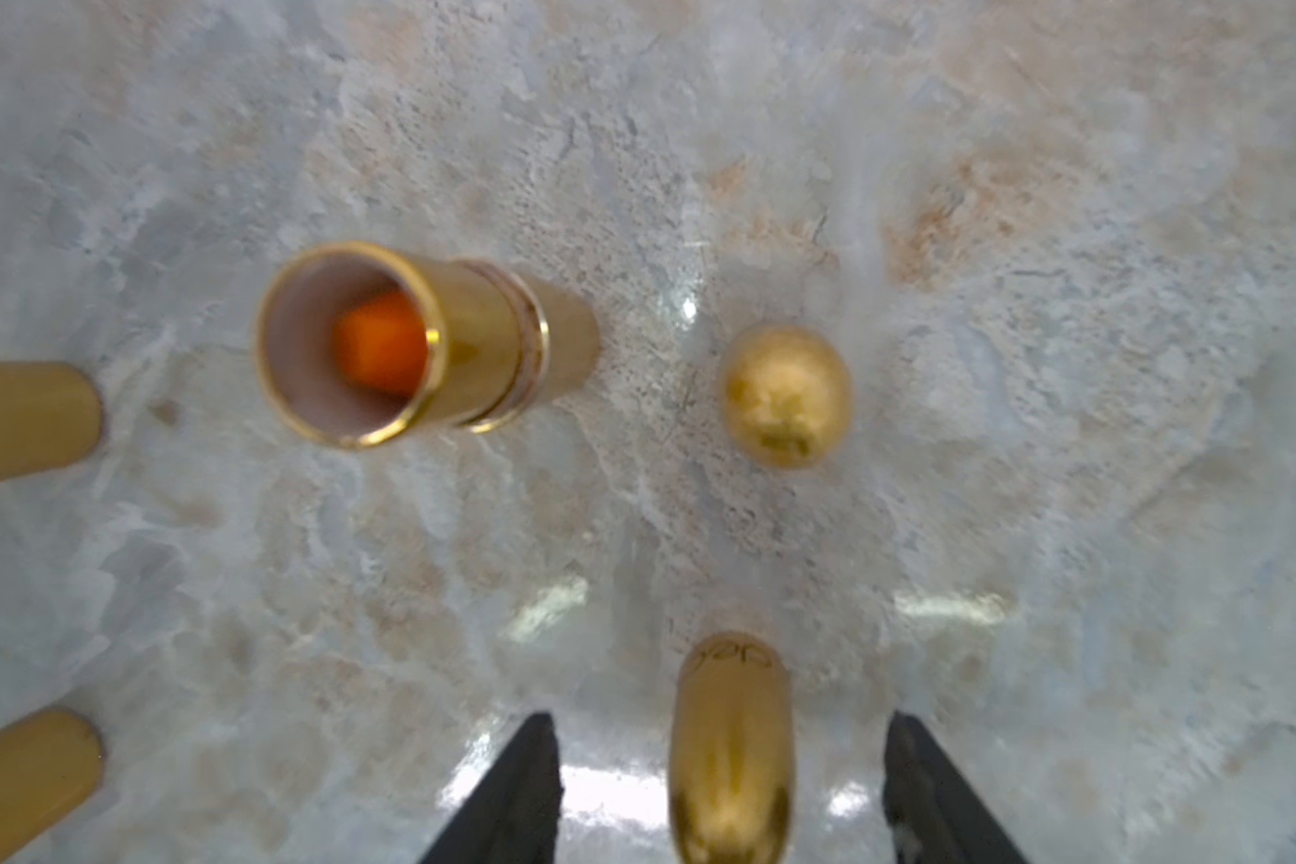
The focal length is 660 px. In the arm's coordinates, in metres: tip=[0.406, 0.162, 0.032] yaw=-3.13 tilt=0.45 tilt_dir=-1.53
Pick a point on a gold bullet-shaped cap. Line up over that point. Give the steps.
Gold bullet-shaped cap: at (729, 761)
Where the gripper would land: (735, 748)
Gap right in the image ≈ -0.001 m
Gap up in the image ≈ 0.005 m
Image right, in the arm's axes = (cos(yaw), sin(yaw)) = (cos(-3.13), sin(-3.13)) = (-1.000, -0.012)
Image up, in the arm's axes = (-sin(yaw), cos(yaw)) = (0.012, -1.000)
Move = gap right × image right + gap up × image up = -0.001 × (-1.000, -0.012) + 0.005 × (0.012, -1.000) = (0.001, -0.005) m
Target = tip + move = (0.406, 0.162) + (0.001, -0.005) = (0.407, 0.157) m
Length of the move = √(0.001² + (-0.005)²) = 0.005 m
Lined up to begin with (within 0.02 m)? 0.005 < 0.02, so yes
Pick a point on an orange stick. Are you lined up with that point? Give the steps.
Orange stick: at (401, 344)
Where the gripper would land: (735, 748)
Gap right in the image ≈ -0.029 m
Gap up in the image ≈ 0.053 m
Image right, in the arm's axes = (cos(yaw), sin(yaw)) = (cos(-3.13), sin(-3.13)) = (-1.000, -0.012)
Image up, in the arm's axes = (-sin(yaw), cos(yaw)) = (0.012, -1.000)
Move = gap right × image right + gap up × image up = -0.029 × (-1.000, -0.012) + 0.053 × (0.012, -1.000) = (0.030, -0.053) m
Target = tip + move = (0.406, 0.162) + (0.030, -0.053) = (0.436, 0.109) m
Length of the move = √(0.030² + (-0.053)²) = 0.061 m
Lined up (within 0.02 m)? 0.061 ≥ 0.02, so no
